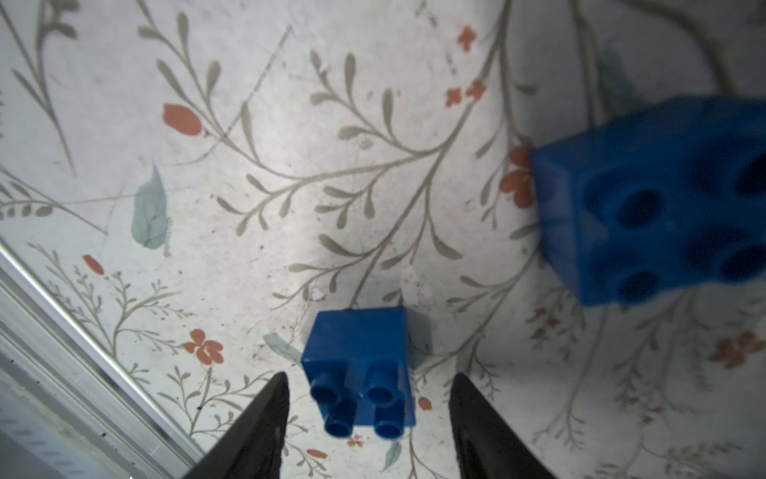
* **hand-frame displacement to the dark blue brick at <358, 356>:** Left 0.005 m / up 0.025 m / back 0.009 m.
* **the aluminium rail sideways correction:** Left 0.128 m.
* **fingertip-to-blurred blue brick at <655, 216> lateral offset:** Right 0.050 m.
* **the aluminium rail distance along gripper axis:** 0.024 m.
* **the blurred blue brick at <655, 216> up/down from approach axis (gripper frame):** Up 0.069 m.
